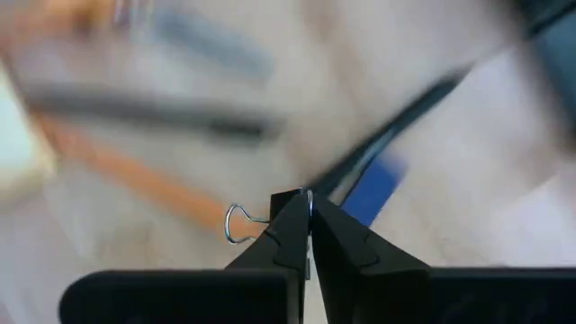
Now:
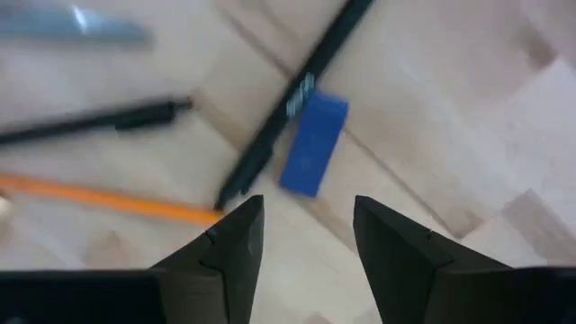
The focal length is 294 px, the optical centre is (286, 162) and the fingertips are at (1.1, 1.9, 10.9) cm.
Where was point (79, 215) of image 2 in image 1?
[123, 199]
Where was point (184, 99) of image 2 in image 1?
[271, 125]
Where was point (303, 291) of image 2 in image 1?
out of view
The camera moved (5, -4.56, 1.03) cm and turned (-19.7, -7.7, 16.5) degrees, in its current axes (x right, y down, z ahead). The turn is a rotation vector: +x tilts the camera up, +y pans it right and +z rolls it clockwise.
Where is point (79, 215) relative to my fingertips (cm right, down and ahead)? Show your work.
In image 1: (123, 199)
Lens distortion: small
Corrected for the turn = (123, 199) rotated by (19.7, 7.7, -16.5) degrees = (174, 136)
Disparity in x = 174 - 79 = 95 px
Pixels from centre = 174 - 286 = -112 px
Depth = (focal length * move right - pixels from centre * move ahead) / disparity = (294 * 5 - (-112) * 1.03) / 95 = (1470 - (-115.36)) / 95 = 1585.36 / 95 = 16.7 cm
Right of the camera ~ -11.9 cm
Down from the camera ~ 3.1 cm
From the fingertips = (right, down, depth) - fingertips = (-11.9, 3.1, 16.7) - (1.1, 1.9, 10.9) = (-13.0, 1.2, 5.8) cm
Would closing now pinch that exact spot? no
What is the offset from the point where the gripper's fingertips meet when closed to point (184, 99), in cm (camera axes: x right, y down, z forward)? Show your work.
In image 1: (271, 125)
Lens distortion: small
Corrected for the turn = (271, 125) rotated by (19.7, 7.7, -16.5) degrees = (284, 15)
Disparity in x = 284 - 184 = 100 px
Pixels from centre = 284 - 286 = -2 px
Depth = (focal length * move right - pixels from centre * move ahead) / disparity = (294 * 5 - (-2) * 1.03) / 100 = (1470 - (-2.06)) / 100 = 1472.06 / 100 = 14.7 cm
Right of the camera = (x - centre x) * depth / focal length = (184 - 286) * 14.7 / 294 = -5.1 cm
Down from the camera = (y - centre y) * depth / focal length = (99 - 162) * 14.7 / 294 = -3.1 cm
From the fingertips = (right, down, depth) - fingertips = (-5.1, -3.1, 14.7) - (1.1, 1.9, 10.9) = (-6.2, -5.0, 3.8) cm
Would closing now pinch that exact spot? no
